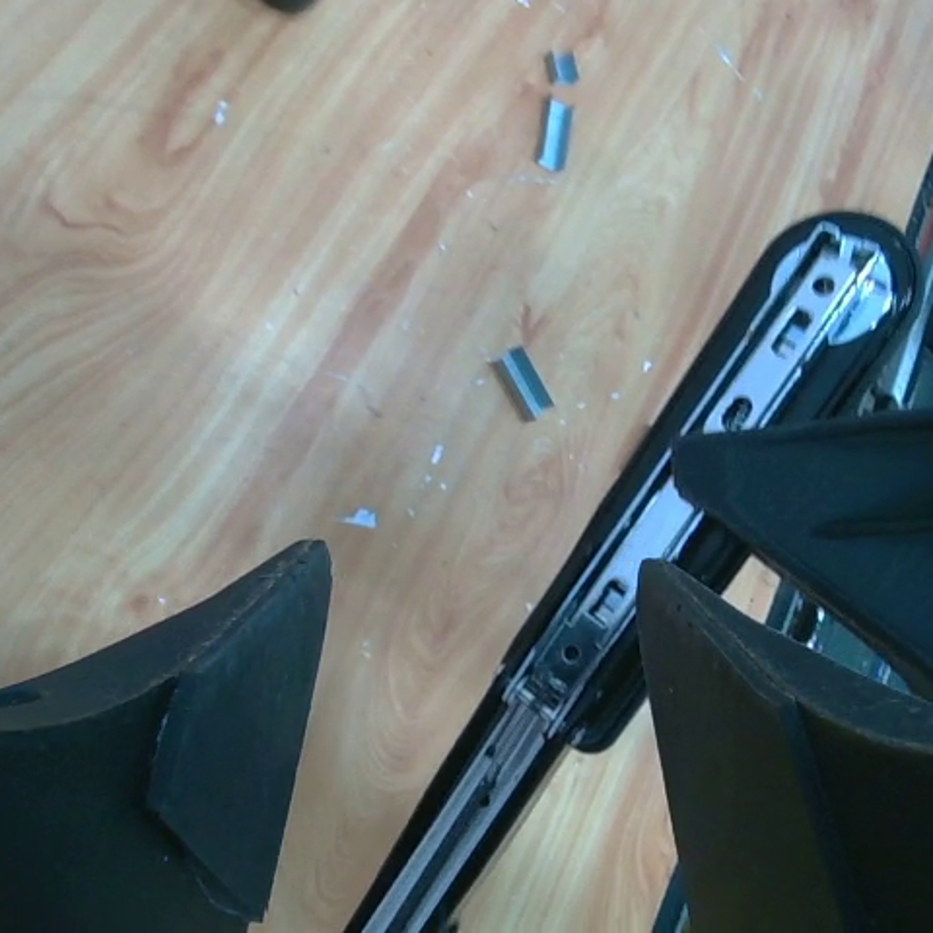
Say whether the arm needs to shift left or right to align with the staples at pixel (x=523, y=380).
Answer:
right
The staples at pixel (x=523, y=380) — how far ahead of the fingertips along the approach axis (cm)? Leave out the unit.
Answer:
16.6
